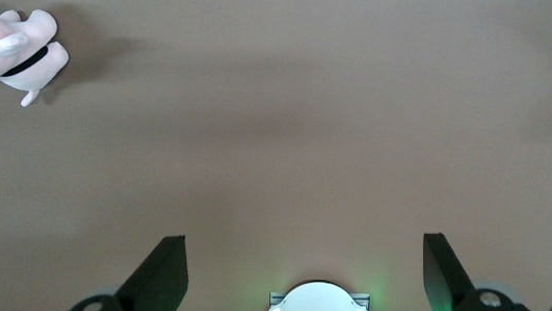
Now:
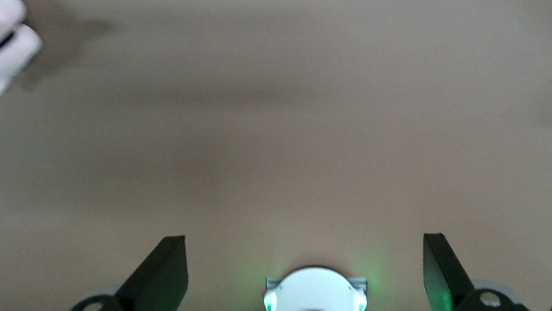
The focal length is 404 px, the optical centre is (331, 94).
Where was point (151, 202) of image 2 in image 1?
[161, 214]
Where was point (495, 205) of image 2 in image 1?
[493, 219]
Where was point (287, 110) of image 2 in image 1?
[294, 124]
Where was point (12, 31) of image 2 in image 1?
[45, 47]
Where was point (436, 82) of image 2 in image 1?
[433, 98]
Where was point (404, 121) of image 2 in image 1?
[405, 135]
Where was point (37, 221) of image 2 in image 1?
[51, 232]
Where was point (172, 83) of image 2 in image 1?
[187, 98]
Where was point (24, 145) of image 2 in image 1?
[44, 156]
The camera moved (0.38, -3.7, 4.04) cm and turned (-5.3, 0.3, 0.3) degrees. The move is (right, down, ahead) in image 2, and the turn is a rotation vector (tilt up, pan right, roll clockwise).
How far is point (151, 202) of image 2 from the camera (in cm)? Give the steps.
Same point in image 1: (161, 214)
Lens distortion: small
Without the rotation = (161, 214) rotated by (5.3, -0.3, -0.3) degrees = (163, 175)
Disparity in y = 175 - 202 = -27 px
Pixels from centre = 175 - 94 = 81 px
Depth = (focal length * move down - pixels from centre * move ahead) / disparity = (404 * (-3.7) - 81 * 4.04) / (-27) = (-1494.8 - 327.24) / (-27) = -1822.04 / (-27) = 67.5 cm
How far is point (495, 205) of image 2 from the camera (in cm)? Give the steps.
Same point in image 1: (493, 219)
Lens distortion: small
Without the rotation = (493, 219) rotated by (5.3, -0.3, -0.3) degrees = (487, 178)
Disparity in y = 178 - 205 = -27 px
Pixels from centre = 178 - 94 = 84 px
Depth = (focal length * move down - pixels from centre * move ahead) / disparity = (404 * (-3.7) - 84 * 4.04) / (-27) = (-1494.8 - 339.36) / (-27) = -1834.16 / (-27) = 67.9 cm
